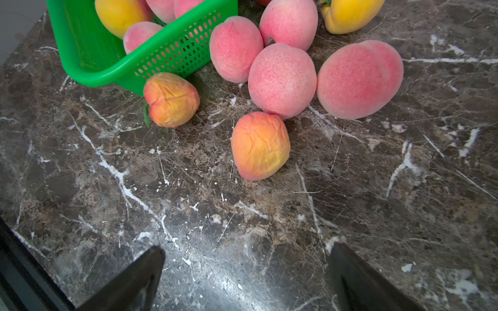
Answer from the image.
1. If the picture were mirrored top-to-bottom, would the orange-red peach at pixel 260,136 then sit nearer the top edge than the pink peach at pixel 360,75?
yes
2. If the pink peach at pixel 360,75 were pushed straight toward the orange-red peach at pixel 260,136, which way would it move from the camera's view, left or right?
left
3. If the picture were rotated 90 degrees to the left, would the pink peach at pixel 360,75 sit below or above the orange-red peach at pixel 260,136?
above
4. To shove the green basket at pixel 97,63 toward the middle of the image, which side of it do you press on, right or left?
left
